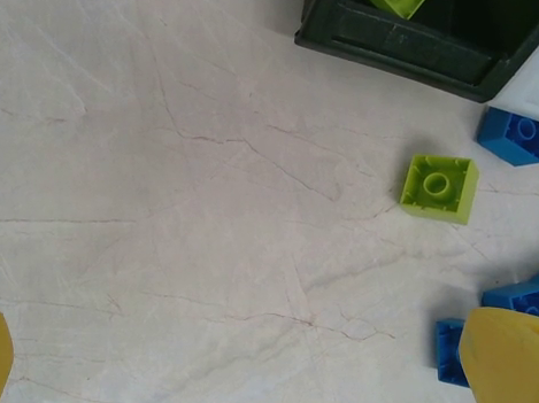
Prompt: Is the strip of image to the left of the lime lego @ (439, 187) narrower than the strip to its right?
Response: no

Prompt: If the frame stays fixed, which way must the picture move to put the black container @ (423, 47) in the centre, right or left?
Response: left

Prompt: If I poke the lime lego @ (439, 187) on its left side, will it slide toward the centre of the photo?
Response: no

